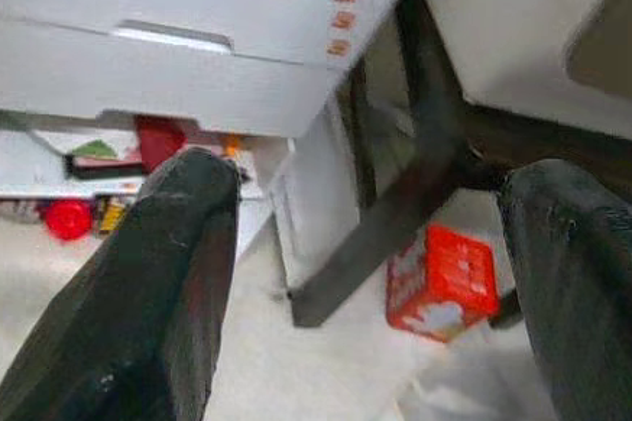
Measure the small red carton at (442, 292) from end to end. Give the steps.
Real size ≈ 17.6 cm
Edges: (442, 226), (442, 340)
Size in the image = 340 - 226 = 114 px
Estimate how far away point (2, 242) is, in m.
0.718
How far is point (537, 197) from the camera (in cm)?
9.0
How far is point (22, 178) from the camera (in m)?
0.729
